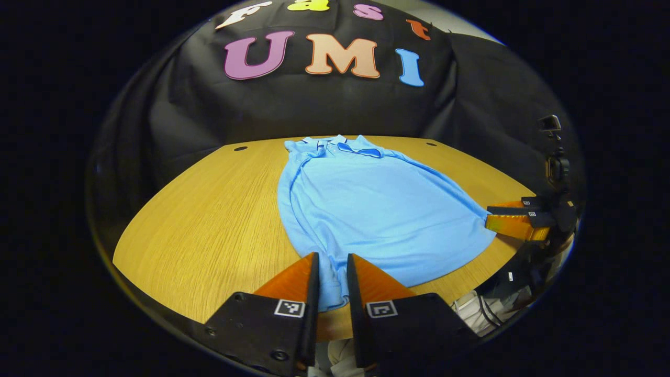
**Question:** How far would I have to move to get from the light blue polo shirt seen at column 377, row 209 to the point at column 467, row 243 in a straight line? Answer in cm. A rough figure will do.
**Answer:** About 14 cm, straight-line.

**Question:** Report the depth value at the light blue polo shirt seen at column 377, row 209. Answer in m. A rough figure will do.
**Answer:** I'd say 0.22 m.

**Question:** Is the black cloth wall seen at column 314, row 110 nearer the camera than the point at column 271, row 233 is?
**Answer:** No

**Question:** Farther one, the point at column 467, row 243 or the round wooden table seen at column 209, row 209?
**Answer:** The round wooden table seen at column 209, row 209, it's more distant.

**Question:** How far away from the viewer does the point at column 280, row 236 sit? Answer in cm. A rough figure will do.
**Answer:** Close to 18 cm.

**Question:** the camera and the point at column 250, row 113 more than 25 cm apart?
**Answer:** Yes

